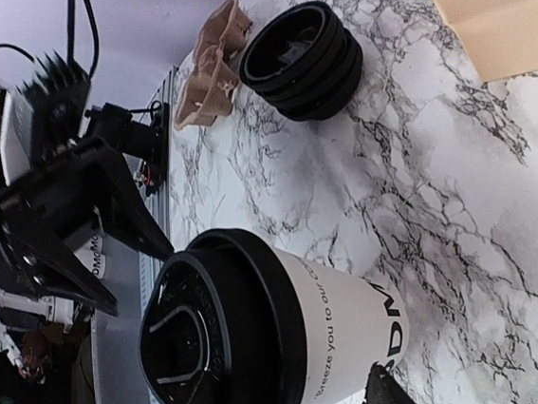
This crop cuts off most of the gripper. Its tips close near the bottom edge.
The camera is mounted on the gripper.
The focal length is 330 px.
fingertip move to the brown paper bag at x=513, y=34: 0.117 metres right, then 0.120 metres up, then 0.089 metres forward
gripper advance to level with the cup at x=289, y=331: 0.010 metres
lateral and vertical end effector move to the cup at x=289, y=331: 0.000 metres left, then 0.015 metres up
